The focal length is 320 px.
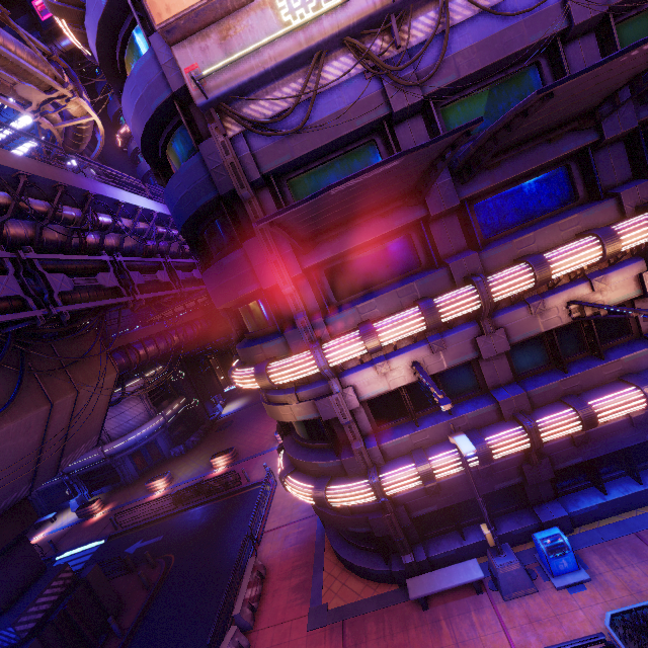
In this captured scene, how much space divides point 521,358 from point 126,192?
63.4ft

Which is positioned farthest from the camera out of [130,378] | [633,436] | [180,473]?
[130,378]

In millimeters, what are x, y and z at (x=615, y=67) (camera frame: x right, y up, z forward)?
(5033, 4437, 5602)

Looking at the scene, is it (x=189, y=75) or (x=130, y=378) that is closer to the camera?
(x=189, y=75)

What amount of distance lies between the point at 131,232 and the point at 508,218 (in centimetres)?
1801

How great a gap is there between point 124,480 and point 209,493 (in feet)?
46.7

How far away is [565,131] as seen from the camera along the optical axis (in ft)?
28.8

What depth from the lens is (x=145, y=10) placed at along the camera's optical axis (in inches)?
365

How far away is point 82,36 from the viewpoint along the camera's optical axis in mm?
11492

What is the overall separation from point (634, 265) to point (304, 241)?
9.75 meters

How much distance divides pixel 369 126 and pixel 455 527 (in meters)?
13.9

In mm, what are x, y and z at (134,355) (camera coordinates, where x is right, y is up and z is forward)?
(-13550, -2276, 23125)

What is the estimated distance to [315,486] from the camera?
11.2 metres

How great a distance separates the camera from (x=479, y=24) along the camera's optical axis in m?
8.66

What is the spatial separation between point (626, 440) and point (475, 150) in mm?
10433

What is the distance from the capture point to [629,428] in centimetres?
1044

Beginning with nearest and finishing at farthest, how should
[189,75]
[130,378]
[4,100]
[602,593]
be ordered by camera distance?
[189,75], [602,593], [4,100], [130,378]

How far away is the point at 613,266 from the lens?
9672mm

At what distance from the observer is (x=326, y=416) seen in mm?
10617

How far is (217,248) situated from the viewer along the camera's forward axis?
37.9ft

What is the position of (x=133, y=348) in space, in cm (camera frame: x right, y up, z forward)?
(-1371, -178, 2328)

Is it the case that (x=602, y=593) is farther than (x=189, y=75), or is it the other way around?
(x=602, y=593)

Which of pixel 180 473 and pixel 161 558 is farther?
pixel 180 473
